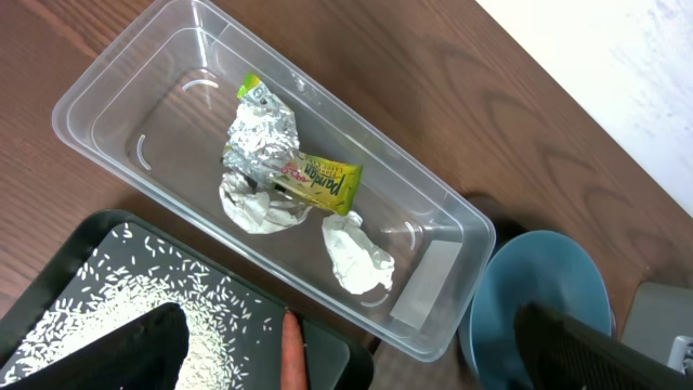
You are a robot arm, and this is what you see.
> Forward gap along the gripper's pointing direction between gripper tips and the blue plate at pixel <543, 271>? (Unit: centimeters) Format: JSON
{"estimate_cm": 27.8}
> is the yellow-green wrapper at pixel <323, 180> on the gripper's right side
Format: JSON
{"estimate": false}
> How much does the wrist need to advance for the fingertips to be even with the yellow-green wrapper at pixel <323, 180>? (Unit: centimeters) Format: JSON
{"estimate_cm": 22.5}
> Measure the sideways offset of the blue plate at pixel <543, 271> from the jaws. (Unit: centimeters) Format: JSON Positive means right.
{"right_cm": 24.1}
